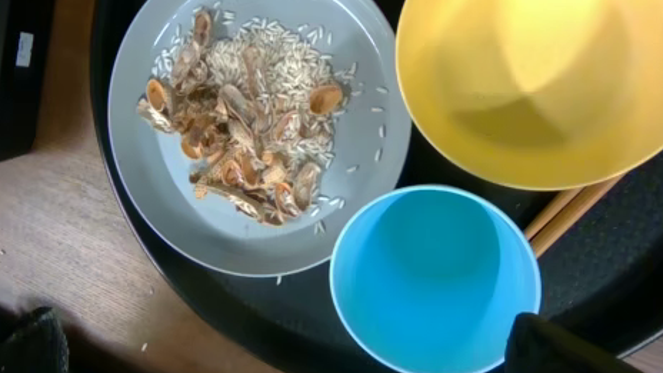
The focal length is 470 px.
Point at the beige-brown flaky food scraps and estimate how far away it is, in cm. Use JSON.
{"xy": [237, 137], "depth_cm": 26.7}
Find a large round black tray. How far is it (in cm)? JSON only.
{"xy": [657, 236], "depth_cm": 22.1}
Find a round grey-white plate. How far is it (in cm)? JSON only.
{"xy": [135, 145], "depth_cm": 30.1}
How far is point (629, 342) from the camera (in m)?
0.216
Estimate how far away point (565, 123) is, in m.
0.227
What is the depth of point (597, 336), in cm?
22.8
